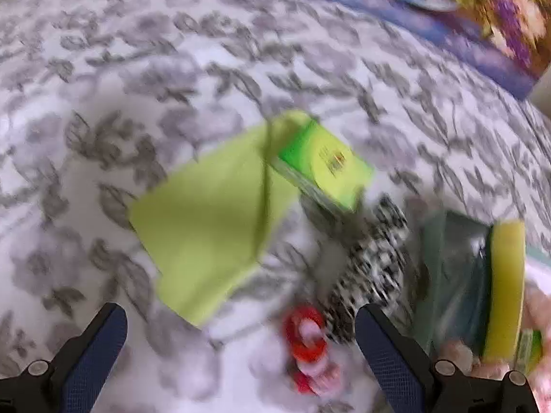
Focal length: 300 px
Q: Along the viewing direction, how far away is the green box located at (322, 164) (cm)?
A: Around 19.3 cm.
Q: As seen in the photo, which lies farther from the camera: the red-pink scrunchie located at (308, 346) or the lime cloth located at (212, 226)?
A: The lime cloth, I'd say.
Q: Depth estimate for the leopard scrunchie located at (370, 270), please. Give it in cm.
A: About 15.0 cm from the camera.
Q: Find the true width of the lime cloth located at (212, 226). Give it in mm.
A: roughly 83 mm
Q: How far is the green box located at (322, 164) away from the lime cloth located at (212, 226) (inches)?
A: My estimate is 3.4 in.
